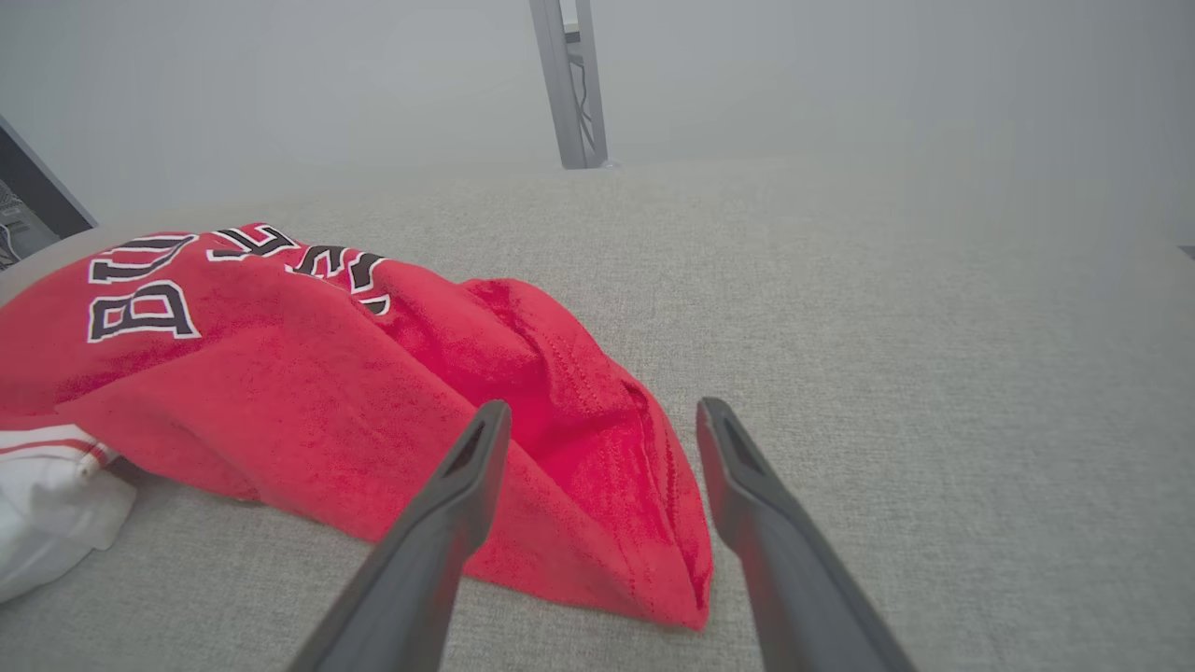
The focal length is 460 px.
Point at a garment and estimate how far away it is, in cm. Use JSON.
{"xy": [328, 373], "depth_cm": 16.8}
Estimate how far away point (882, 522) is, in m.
0.15
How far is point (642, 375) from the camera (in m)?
0.20
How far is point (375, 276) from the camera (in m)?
0.20
